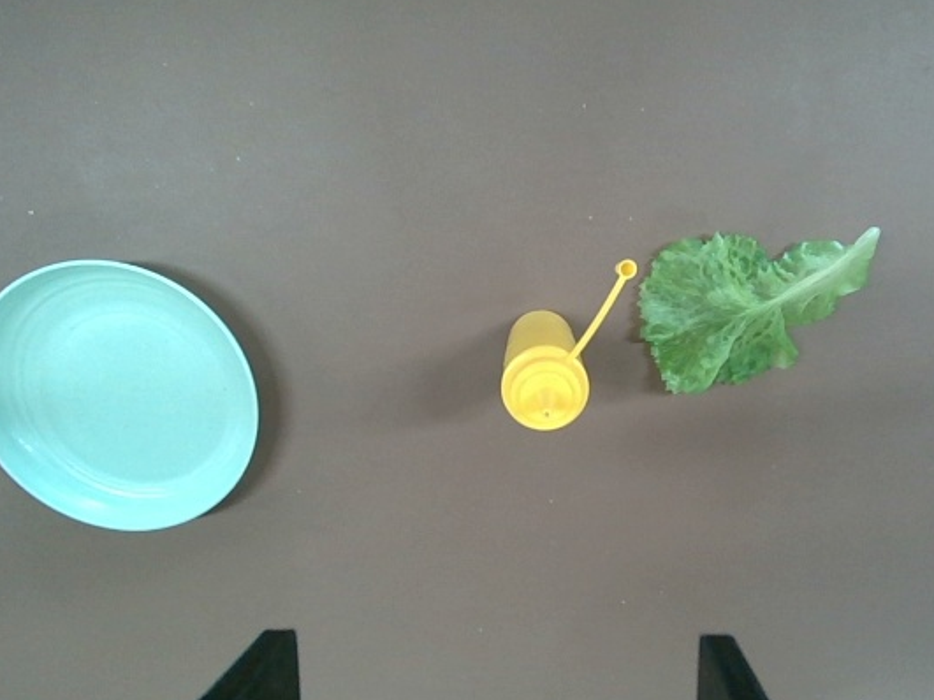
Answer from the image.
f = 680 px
I need to line up with the lettuce at 718,303. How far sideways? (Unit: centimeters) No need to be exact. Positive means right.
Answer: 13
What side-to-side motion aligns the claw with the yellow squeeze bottle at 542,371? (Unit: centimeters) No need to be exact. Count right as positive.
Answer: 1
State the up/down offset of the lettuce at 718,303 from the gripper's pointing line in the gripper's own frame. (Unit: centimeters) No need to be exact. Count up as positive.
Answer: 9
